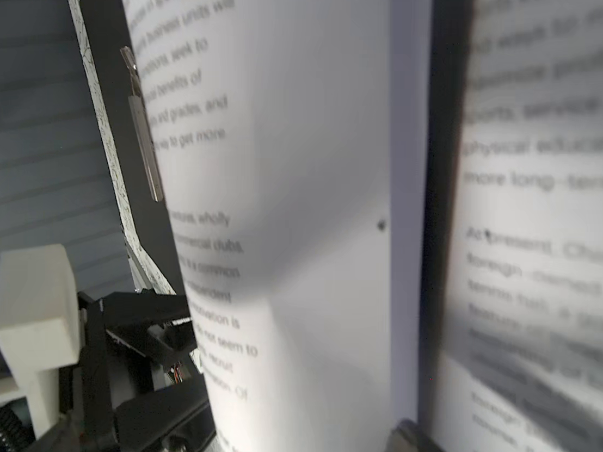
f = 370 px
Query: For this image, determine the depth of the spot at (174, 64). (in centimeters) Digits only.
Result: 9
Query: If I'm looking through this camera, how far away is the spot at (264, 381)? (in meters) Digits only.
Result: 0.10
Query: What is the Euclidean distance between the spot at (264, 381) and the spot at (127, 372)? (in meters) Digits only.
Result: 0.11
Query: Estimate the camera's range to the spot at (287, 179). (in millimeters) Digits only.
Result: 83
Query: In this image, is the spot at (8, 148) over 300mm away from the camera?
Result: Yes.
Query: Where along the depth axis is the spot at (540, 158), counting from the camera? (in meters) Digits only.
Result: 0.08
